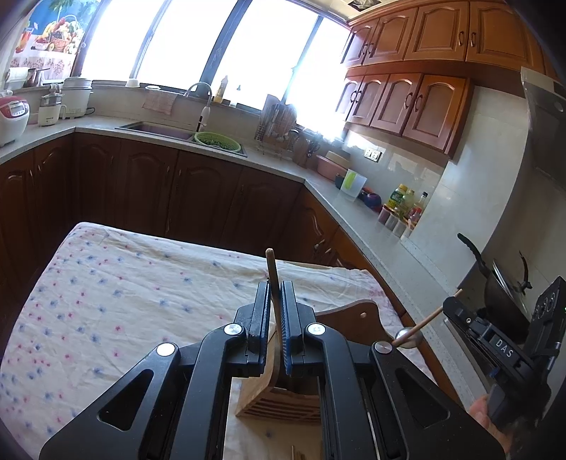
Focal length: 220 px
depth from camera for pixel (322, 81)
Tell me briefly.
Roughly 5.1 ft from the viewpoint.

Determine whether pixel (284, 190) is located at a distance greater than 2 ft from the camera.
yes

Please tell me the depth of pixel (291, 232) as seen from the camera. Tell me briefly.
Roughly 4.1 ft.

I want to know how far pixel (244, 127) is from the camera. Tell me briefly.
About 4.9 ft from the camera.

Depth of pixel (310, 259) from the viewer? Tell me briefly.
Pixel (310, 259) sits about 3.3 ft away.

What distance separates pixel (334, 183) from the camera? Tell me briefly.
Its depth is about 4.8 ft.

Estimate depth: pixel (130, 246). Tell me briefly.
It's roughly 1.2 ft from the lens.

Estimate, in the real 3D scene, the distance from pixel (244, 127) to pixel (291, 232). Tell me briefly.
About 2.8 ft, straight-line.

